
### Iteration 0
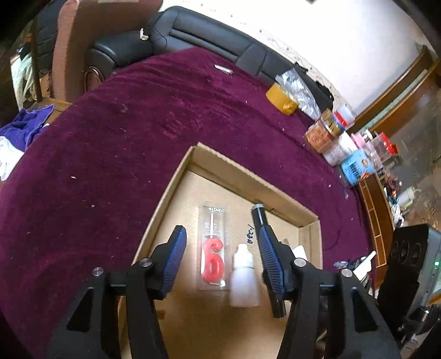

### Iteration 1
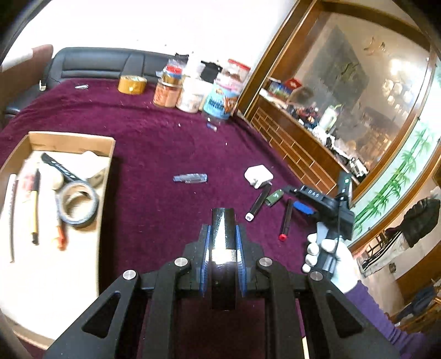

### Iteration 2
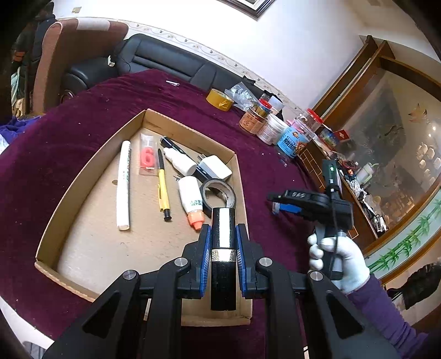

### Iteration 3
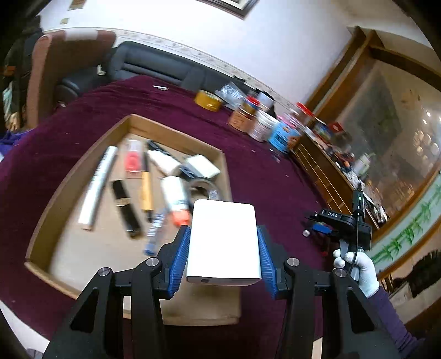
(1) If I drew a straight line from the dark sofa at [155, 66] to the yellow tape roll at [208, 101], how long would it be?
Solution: That's roughly 103.1 centimeters.
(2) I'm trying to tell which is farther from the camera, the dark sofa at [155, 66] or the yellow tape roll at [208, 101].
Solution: The dark sofa lies farther out.
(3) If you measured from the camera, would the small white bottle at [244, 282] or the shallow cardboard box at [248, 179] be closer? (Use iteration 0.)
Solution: The closer one is the small white bottle.
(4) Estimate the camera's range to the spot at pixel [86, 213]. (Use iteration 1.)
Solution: That's 16.5 centimeters.
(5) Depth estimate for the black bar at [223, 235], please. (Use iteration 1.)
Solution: About 11.2 centimeters from the camera.
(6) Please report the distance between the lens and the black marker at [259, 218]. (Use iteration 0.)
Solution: Its depth is about 19.0 centimeters.
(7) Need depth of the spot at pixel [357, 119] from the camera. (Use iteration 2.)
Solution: 118.4 centimeters or so.
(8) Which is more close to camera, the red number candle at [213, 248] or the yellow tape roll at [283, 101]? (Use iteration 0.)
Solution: Looks like the red number candle.
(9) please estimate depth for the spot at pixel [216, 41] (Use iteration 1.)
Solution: I'd estimate 123.8 centimeters.
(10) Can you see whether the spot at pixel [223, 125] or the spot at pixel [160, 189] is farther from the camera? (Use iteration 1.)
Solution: The spot at pixel [223, 125].
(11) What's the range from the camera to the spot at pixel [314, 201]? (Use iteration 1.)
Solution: Maybe 26.9 centimeters.
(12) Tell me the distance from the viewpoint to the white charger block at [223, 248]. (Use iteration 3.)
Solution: I'd say 9.8 centimeters.
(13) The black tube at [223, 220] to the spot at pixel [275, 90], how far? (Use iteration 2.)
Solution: Close to 192.5 centimeters.
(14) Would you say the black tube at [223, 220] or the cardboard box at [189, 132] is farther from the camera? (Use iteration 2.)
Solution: My answer is the cardboard box.
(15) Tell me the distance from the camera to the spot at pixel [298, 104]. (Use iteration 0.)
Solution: Depth: 44.8 centimeters.
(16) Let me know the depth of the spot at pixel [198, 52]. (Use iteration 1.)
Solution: Maybe 128.9 centimeters.
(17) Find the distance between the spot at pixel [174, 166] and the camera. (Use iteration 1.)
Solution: I'd say 30.8 centimeters.
